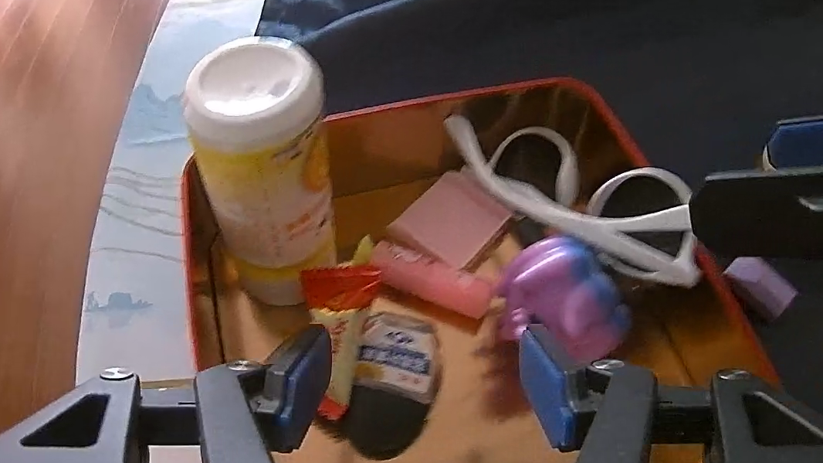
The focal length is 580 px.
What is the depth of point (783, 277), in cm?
26.9
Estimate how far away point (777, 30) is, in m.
0.410
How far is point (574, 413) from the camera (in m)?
0.096
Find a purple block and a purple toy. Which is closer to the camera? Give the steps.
Purple block: pixel (761, 287), depth ≈ 24.9 cm
Purple toy: pixel (565, 296), depth ≈ 19.7 cm
Comparison: 19.7 < 24.9
Closer to the camera: purple toy
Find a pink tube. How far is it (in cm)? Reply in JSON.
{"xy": [434, 276], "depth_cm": 23.7}
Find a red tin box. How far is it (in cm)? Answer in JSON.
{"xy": [594, 96], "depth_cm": 25.3}
